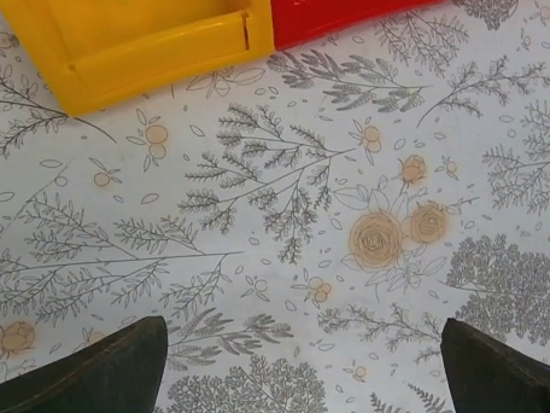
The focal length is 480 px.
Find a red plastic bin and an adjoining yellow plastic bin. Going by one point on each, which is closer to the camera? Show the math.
Red plastic bin: at (311, 9), depth ≈ 26.0 cm
Adjoining yellow plastic bin: at (107, 51), depth ≈ 23.7 cm
Depths: 23.7 < 26.0
Answer: adjoining yellow plastic bin
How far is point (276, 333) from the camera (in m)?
0.317
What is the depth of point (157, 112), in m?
0.285
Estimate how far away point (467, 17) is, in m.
0.327
